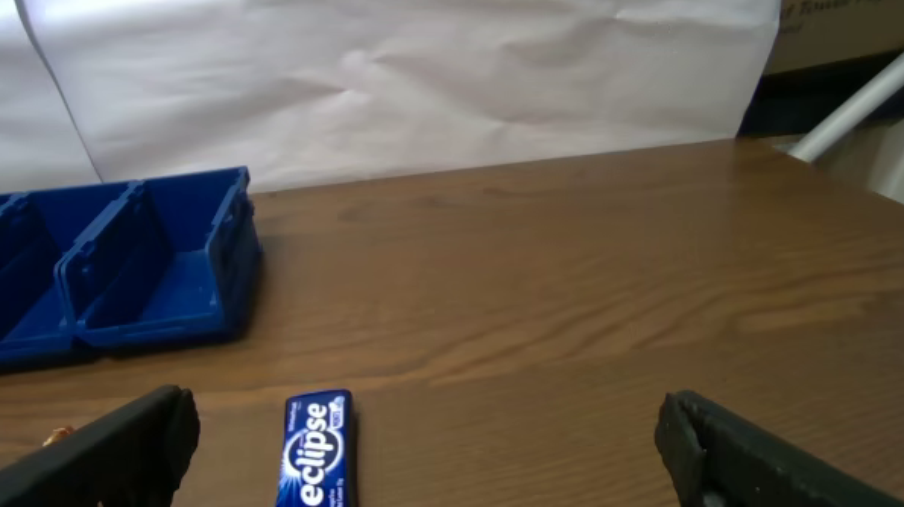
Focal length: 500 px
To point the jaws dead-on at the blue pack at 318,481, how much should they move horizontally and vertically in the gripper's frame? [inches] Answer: left by 2.3 in, then down by 5.9 in
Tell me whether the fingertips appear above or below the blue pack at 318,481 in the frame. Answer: above
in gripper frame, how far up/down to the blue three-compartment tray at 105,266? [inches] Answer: down by 4.6 in
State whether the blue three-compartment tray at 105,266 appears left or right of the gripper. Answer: left
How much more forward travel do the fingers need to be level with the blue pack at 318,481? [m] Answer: about 0.085 m
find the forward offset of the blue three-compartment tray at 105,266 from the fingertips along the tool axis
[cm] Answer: about 23.4 cm
